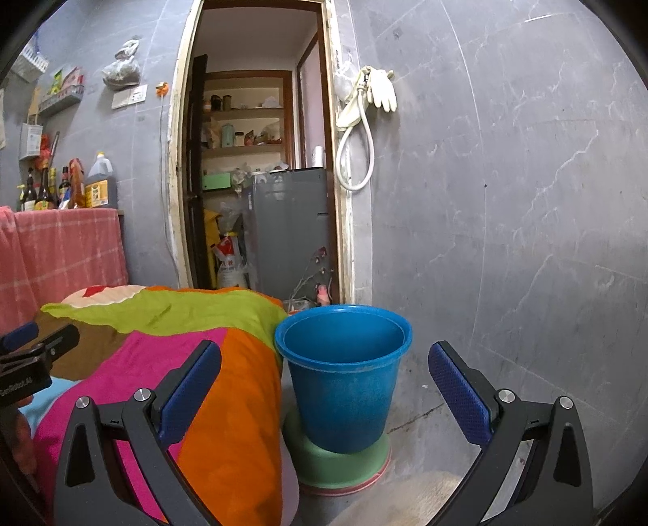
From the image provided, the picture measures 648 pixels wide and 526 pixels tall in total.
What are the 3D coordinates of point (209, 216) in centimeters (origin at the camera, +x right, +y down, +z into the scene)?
(-83.0, -39.4, 168.7)

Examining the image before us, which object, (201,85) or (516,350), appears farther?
(201,85)

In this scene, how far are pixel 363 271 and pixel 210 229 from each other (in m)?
1.205

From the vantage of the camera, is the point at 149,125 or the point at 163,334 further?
the point at 149,125

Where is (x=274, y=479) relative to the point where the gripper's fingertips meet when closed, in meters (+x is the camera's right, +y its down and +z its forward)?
(-0.045, 0.159, 0.039)

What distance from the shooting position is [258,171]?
2077mm

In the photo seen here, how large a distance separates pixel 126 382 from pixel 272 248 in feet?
3.891

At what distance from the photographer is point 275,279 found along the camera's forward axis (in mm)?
1392

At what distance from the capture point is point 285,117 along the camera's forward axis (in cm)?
197.8

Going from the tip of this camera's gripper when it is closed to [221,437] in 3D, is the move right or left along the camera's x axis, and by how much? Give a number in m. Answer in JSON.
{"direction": "left", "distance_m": 0.091}

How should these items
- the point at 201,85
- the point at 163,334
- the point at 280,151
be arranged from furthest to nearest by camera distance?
the point at 280,151 → the point at 201,85 → the point at 163,334

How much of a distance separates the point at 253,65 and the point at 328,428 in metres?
2.690

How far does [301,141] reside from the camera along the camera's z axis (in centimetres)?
198.4

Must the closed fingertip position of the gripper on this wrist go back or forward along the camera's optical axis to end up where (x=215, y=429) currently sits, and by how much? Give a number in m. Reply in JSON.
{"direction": "forward", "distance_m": 0.049}

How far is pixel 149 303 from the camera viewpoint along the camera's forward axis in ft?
1.479

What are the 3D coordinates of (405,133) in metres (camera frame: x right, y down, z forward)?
(0.303, -0.492, 0.766)

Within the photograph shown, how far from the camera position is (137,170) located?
0.717 meters

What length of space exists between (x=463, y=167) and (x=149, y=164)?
3.551 feet

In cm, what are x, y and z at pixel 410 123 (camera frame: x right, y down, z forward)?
(31.2, -51.3, 72.4)

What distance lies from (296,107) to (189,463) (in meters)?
2.421

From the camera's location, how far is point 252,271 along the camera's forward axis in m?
1.620

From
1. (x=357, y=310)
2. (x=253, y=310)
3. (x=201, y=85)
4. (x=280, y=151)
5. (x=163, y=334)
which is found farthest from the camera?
(x=280, y=151)

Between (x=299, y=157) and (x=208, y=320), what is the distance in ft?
6.468

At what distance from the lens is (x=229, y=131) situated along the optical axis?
1894mm

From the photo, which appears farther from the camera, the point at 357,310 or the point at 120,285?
the point at 120,285

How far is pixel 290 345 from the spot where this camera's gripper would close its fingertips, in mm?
393

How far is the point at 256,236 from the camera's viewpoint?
4.392 feet
